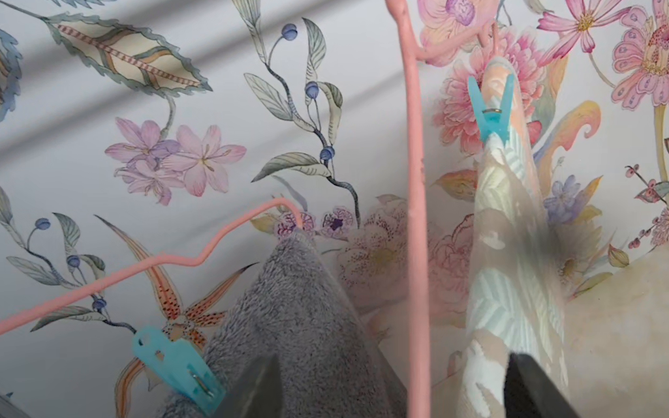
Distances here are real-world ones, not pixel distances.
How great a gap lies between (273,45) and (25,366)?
33.2 cm

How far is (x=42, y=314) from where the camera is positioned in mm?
412

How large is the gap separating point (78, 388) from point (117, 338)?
60 mm

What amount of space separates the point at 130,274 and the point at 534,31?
0.408m

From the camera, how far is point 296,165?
39.2cm

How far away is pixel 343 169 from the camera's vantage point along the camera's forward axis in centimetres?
40.4

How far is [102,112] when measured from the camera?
0.339 meters

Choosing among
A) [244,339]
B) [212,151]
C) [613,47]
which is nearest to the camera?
[244,339]

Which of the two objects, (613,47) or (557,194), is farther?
(557,194)

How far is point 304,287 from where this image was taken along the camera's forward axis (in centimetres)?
28.4

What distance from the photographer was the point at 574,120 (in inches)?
17.01

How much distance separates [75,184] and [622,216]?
58.3 cm

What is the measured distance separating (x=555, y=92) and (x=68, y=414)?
0.544 m

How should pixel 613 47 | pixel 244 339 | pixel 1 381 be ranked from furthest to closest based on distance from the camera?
pixel 1 381
pixel 613 47
pixel 244 339

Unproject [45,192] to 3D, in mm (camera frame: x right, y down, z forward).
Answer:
(-211, -15, 361)

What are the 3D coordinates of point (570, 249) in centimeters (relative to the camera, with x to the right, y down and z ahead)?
(29.6, 4.8, 52.8)

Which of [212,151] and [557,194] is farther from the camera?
[557,194]

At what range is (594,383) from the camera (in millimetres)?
503

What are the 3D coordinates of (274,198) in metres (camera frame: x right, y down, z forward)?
(-0.051, -0.011, 0.404)

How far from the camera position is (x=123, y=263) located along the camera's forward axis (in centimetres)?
40.5

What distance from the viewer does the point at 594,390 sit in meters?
0.499

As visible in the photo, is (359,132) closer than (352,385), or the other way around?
(352,385)

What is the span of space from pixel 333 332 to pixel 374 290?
0.633ft
